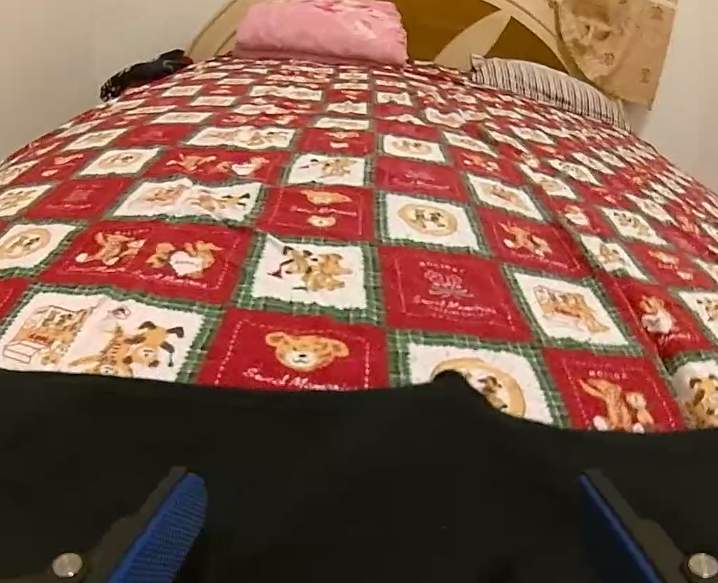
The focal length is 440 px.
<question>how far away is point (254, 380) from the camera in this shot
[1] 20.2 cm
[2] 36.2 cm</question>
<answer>1</answer>
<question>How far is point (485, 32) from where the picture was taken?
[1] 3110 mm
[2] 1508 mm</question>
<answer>2</answer>
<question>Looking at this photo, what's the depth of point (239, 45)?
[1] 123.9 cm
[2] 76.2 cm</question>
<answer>1</answer>
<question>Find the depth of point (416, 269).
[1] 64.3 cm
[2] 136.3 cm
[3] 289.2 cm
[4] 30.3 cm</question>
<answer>4</answer>
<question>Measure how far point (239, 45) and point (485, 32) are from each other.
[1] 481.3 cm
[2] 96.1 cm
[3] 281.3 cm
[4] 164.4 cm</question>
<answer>2</answer>
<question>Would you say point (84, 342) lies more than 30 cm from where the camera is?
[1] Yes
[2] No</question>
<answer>2</answer>
